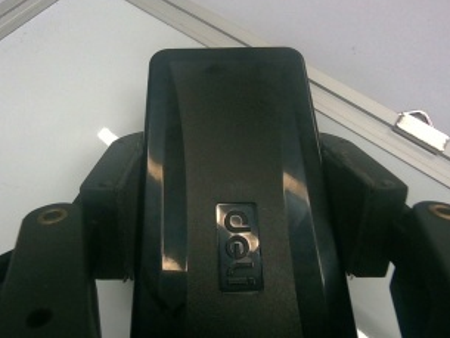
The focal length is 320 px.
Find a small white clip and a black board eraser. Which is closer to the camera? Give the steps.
Small white clip: pixel (421, 129), depth ~ 11.8 cm
Black board eraser: pixel (226, 117), depth ~ 8.9 cm
Depths: 8.9 < 11.8
Closer: black board eraser
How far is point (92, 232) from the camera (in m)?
0.070
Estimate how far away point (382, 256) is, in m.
0.073
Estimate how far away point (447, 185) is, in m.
0.113
